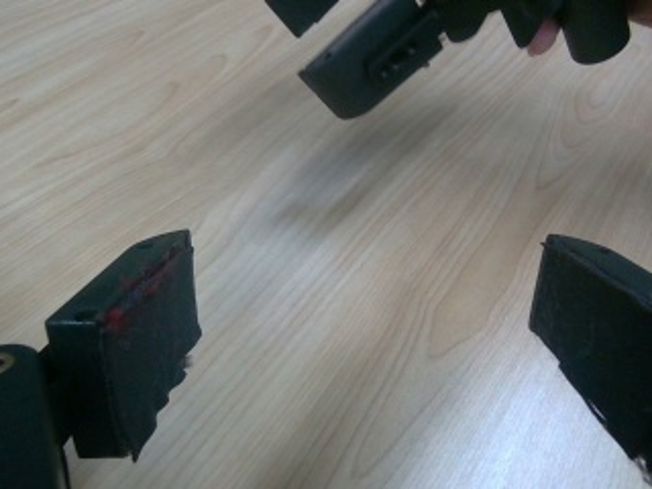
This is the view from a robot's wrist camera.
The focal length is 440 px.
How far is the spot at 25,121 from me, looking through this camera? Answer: 26.0 centimetres.
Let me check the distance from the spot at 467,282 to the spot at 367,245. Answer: 5.3 centimetres.
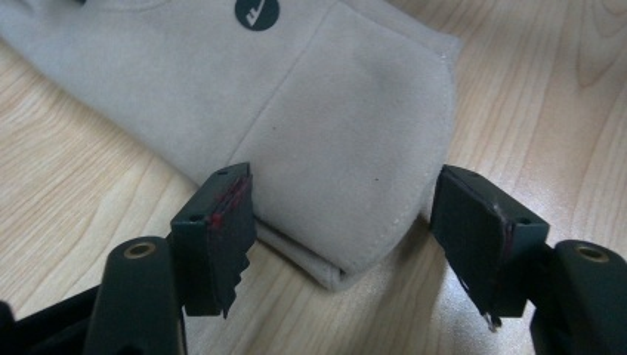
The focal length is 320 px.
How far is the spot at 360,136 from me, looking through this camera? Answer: 9.3 centimetres.
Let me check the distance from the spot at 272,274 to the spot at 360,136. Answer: 5.1 centimetres.
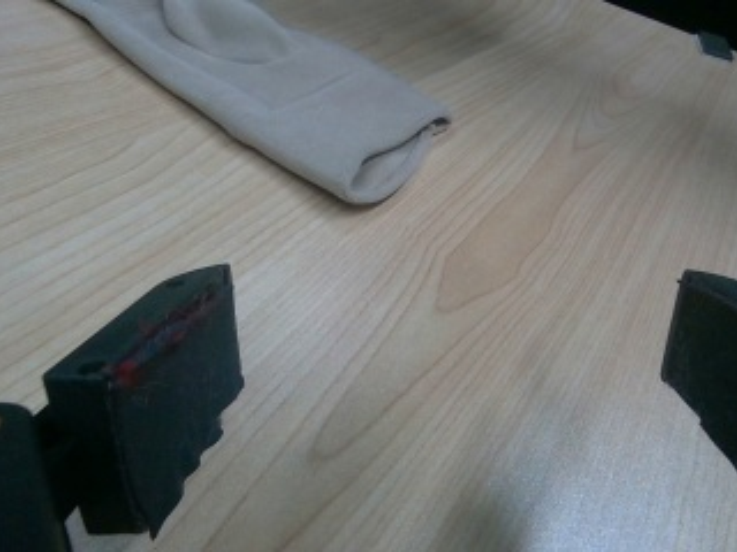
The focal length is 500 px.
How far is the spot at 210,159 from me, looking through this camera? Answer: 19.2 centimetres.
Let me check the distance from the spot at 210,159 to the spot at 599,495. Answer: 16.9 centimetres.
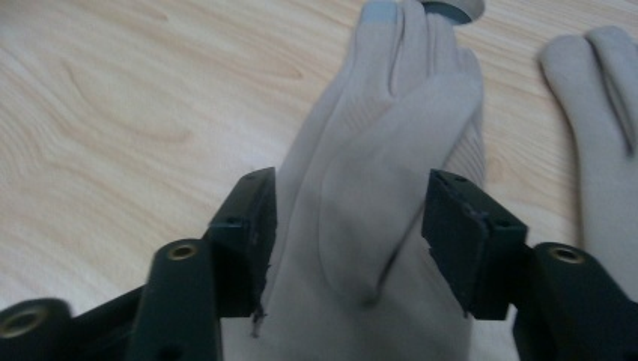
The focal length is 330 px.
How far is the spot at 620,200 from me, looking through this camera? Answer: 12.4 centimetres.
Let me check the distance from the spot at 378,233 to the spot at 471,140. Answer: 5.9 centimetres.
